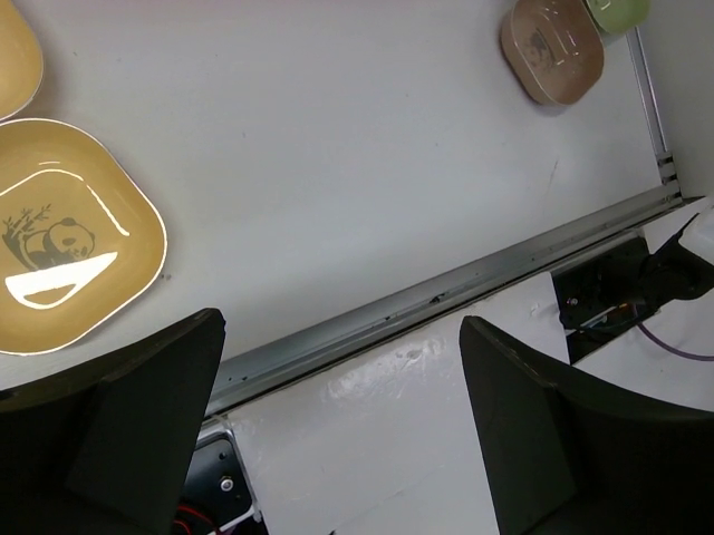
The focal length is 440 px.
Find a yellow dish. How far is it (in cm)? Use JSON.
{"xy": [83, 247], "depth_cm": 33.1}
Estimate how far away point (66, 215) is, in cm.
32.7
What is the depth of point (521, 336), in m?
0.512
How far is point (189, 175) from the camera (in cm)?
36.8
